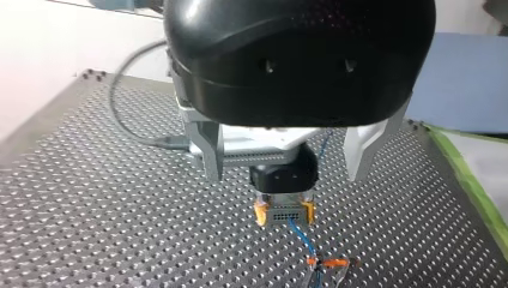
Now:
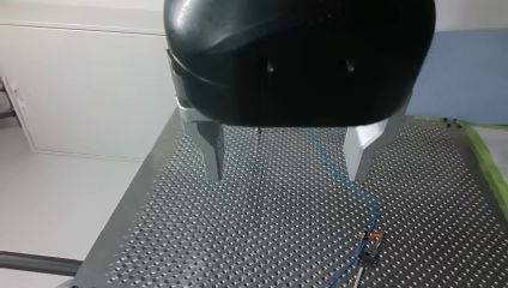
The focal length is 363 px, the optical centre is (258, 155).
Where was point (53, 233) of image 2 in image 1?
out of view
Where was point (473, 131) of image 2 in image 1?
[444, 136]
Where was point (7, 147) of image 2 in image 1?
out of view
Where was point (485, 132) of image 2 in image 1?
[456, 138]
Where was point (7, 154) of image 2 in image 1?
out of view
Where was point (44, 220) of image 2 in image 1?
out of view
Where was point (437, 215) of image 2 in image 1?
[411, 234]
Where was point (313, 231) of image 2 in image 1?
[240, 252]
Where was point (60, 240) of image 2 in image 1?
out of view
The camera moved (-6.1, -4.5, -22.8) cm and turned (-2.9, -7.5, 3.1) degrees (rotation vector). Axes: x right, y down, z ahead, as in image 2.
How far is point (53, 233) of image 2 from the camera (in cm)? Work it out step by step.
In image 1: out of view, so can't triangulate
Depth ≈ 152.9 cm
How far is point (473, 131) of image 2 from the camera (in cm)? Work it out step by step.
In image 1: (444, 136)
Lens distortion: small
Corrected for the turn = (444, 136) rotated by (2.9, 7.5, -3.1) degrees = (508, 103)
Parallax in x = 508 - 473 = 35 px
Pixels from centre = 508 - 258 = 250 px
Depth = (focal length × move right - pixels from centre × move ahead) / parallax = (363 × (-6.1) - 250 × (-22.8)) / 35 = (-2214.3 - (-5700)) / 35 = 3485.7 / 35 = 99.6 cm
